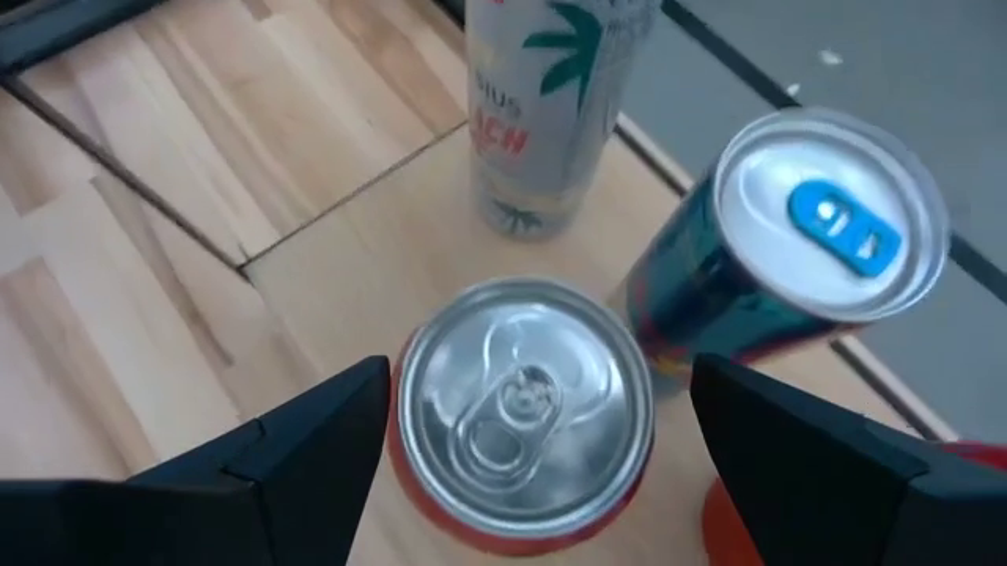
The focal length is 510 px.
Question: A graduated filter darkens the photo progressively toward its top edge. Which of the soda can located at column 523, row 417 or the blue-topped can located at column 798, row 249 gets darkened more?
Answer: The blue-topped can.

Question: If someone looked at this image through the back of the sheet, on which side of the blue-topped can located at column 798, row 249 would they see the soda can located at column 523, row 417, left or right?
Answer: Right.

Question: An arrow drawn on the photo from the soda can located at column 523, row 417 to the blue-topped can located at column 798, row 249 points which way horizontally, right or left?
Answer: Right.

